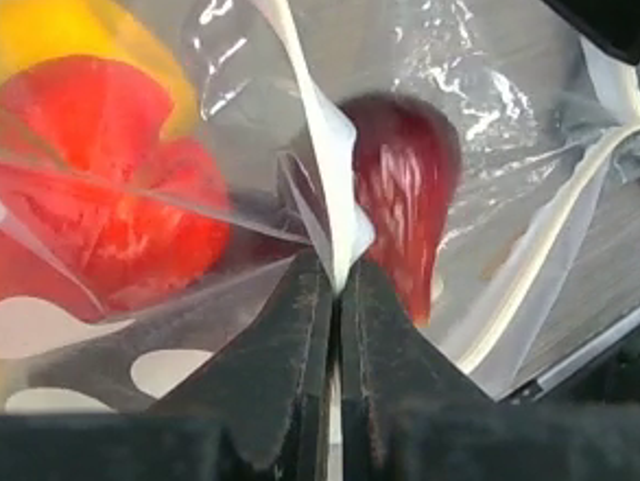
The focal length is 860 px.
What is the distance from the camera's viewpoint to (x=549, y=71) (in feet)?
1.724

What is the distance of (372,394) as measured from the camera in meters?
0.087

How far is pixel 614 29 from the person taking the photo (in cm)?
21.0

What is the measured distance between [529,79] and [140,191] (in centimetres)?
37.9

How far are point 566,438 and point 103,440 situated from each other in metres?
0.018

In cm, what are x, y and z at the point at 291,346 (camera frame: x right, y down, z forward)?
(-0.3, 1.2, 10.1)

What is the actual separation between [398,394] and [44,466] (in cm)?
5.7

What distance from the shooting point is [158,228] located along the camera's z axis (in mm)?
187

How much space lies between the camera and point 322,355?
10.1 centimetres

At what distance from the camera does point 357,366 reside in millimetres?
95

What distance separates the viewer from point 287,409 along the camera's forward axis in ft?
0.269

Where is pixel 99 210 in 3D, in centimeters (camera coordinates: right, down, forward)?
(-4.8, -0.7, 18.8)

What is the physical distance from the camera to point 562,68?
1.744ft

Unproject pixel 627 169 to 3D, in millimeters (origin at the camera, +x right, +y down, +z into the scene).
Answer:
(199, -46, 547)

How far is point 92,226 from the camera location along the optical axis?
0.616 ft
